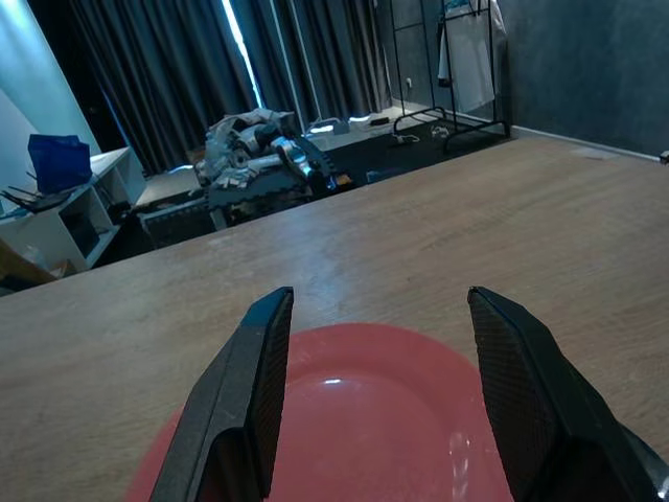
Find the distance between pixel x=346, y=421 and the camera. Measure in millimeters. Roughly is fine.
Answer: 231mm
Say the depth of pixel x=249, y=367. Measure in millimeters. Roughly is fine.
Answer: 74mm
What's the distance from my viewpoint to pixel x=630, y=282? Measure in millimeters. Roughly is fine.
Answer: 288mm
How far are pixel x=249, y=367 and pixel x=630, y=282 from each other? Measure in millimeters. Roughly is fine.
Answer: 304mm
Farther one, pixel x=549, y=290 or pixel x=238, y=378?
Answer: pixel x=549, y=290
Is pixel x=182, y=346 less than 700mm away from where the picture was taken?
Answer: yes
